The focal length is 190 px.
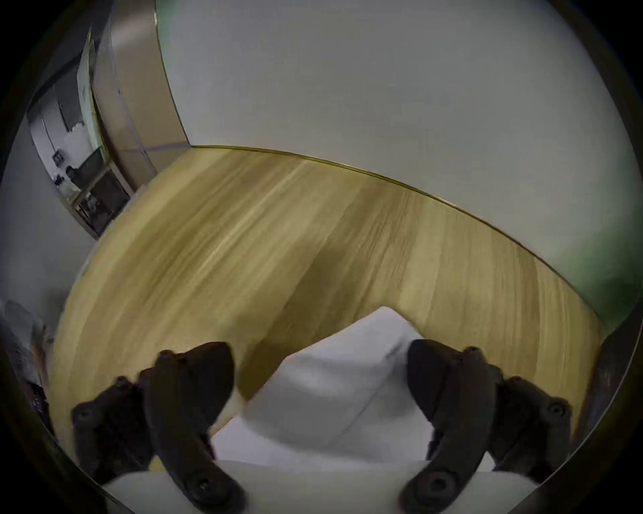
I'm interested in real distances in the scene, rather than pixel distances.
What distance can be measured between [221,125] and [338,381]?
1.159 feet

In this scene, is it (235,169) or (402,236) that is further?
(235,169)

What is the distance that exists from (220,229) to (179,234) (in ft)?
0.184

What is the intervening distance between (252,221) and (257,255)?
0.041m

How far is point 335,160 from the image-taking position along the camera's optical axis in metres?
0.207

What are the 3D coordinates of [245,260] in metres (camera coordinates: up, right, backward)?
(-0.003, -0.062, -0.149)

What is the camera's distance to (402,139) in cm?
15.1

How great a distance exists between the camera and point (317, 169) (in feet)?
0.689

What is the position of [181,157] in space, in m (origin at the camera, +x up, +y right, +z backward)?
(0.205, -0.286, -0.282)

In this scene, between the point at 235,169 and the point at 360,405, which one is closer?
the point at 360,405

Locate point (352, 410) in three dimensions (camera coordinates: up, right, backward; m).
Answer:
(-0.090, 0.018, -0.086)

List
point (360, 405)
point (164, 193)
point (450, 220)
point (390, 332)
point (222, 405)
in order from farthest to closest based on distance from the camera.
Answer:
point (164, 193) > point (450, 220) > point (390, 332) > point (360, 405) > point (222, 405)

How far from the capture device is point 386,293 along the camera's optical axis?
0.131m

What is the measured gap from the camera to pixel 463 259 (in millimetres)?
143

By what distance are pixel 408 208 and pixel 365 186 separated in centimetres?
5.1

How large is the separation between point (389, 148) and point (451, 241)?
0.365 feet

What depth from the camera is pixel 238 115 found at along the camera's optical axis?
0.659 ft

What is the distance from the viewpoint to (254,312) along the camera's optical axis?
4.96 inches

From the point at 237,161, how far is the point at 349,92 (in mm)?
180

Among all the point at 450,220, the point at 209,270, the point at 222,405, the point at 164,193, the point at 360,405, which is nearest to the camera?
the point at 222,405

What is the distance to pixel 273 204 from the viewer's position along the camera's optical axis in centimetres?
18.1

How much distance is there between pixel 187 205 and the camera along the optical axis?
0.636 ft

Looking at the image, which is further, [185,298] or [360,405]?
[185,298]
